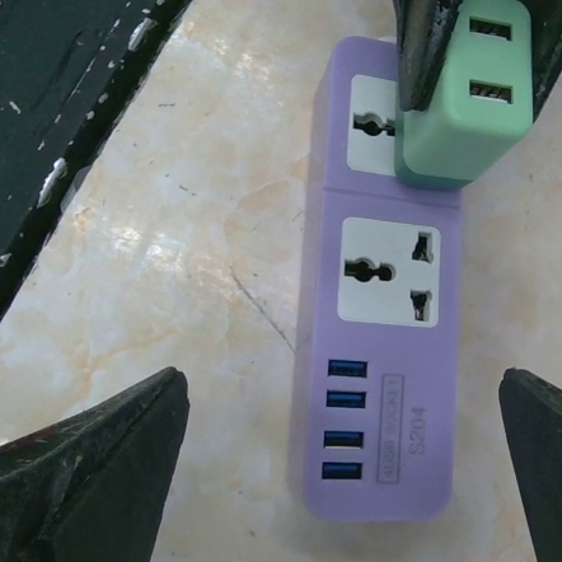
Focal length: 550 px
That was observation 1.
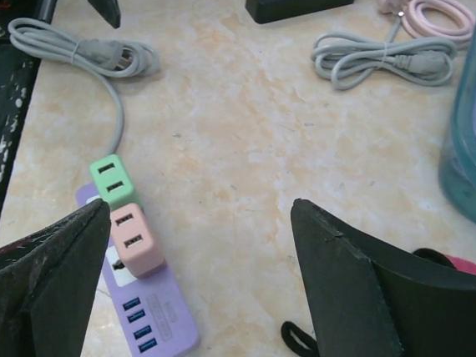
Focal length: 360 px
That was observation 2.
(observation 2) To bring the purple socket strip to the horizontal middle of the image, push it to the right.
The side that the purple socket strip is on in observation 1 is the right.
